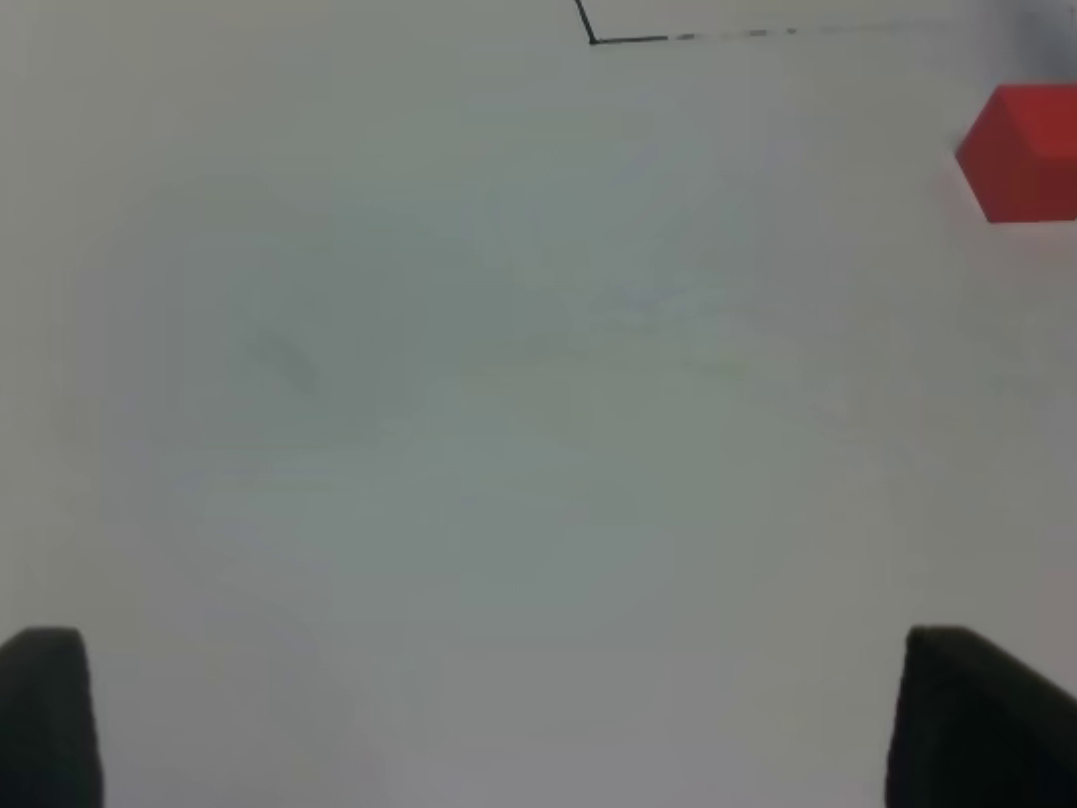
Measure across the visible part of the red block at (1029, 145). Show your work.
Actual span: about 5.4 cm
Endpoints: (1029, 85), (1029, 221)
Span in pixels = 221 - 85 = 136 px
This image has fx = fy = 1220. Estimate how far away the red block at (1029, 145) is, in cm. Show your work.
Depth = focal length * actual span / span in pixels = 1220 * 5.4 / 136 = 48.4 cm
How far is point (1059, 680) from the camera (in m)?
0.379
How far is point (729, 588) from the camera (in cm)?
38.7
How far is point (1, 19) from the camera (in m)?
0.506
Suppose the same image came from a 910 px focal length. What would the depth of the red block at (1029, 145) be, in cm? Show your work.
Depth = focal length * actual span / span in pixels = 910 * 5.4 / 136 = 36.1 cm
